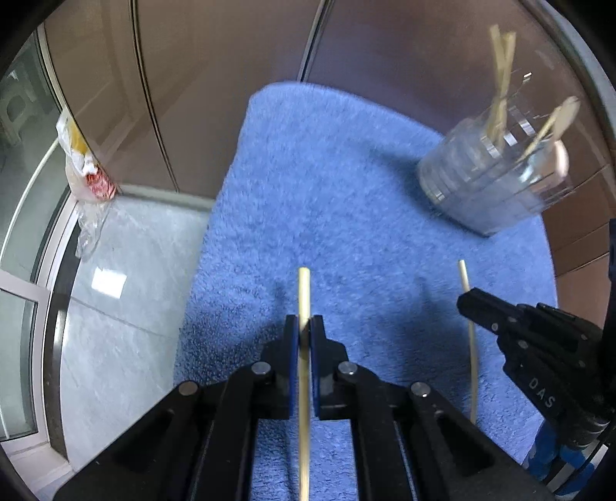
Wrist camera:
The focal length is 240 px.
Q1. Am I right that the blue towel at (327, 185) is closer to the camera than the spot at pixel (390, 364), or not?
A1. no

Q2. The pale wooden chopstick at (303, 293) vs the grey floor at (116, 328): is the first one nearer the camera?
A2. yes

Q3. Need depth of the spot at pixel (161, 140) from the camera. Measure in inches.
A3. 14.2 in

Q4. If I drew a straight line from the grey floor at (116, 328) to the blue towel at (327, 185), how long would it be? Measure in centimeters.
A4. 65.5 cm

